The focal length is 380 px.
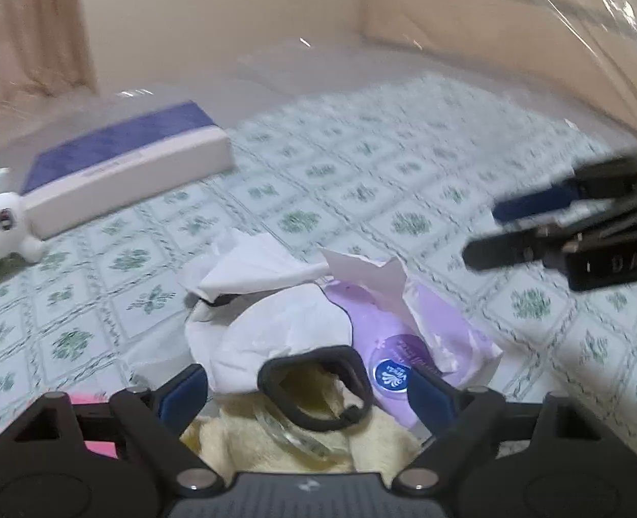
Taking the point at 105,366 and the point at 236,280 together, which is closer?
the point at 236,280

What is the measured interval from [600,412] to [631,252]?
241 millimetres

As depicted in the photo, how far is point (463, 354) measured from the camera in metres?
0.23

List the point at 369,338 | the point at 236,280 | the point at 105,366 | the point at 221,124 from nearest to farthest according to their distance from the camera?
1. the point at 369,338
2. the point at 236,280
3. the point at 105,366
4. the point at 221,124

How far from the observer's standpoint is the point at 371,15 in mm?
1552

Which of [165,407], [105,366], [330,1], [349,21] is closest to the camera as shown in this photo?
[165,407]

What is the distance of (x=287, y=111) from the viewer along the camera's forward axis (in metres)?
0.76

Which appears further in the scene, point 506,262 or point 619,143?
point 619,143

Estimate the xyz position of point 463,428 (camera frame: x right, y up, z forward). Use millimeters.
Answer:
(31, -35, 70)

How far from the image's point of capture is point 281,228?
0.45 meters

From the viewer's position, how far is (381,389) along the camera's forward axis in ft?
0.72

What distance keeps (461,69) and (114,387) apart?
52.12 inches

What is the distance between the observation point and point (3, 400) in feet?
0.86

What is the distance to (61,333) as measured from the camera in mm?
334

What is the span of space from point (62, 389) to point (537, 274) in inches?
20.18

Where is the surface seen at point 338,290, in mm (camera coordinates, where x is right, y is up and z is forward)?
(15, -23, 283)

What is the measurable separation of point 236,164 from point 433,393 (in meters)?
0.54

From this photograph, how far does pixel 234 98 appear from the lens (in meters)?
0.86

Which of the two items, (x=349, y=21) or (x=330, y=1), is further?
(x=349, y=21)

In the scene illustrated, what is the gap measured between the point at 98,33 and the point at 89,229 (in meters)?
0.96

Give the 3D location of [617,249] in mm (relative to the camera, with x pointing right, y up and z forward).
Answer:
(109, 5, 106)

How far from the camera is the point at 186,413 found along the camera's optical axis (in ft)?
0.36

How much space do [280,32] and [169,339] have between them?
4.827 feet
